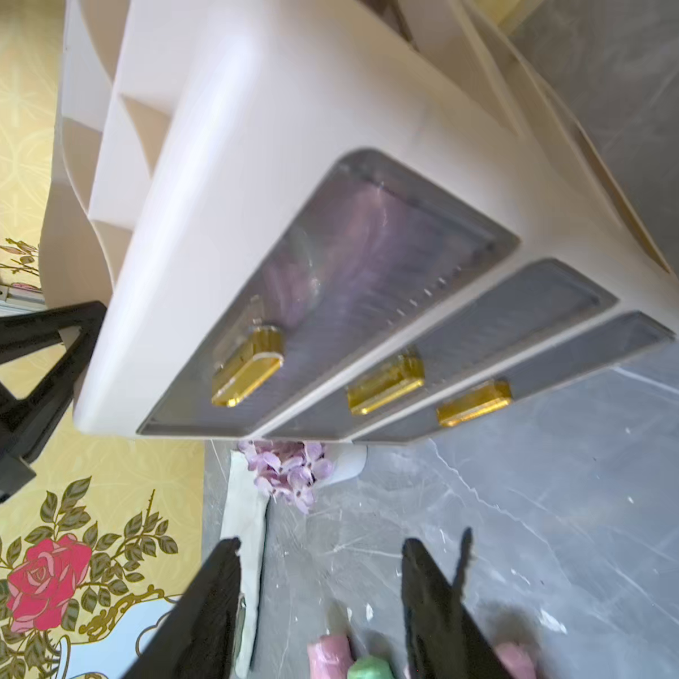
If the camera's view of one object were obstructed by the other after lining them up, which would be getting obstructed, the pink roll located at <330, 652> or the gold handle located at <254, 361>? The pink roll
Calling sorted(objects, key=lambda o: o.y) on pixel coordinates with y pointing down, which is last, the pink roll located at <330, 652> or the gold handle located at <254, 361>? The pink roll
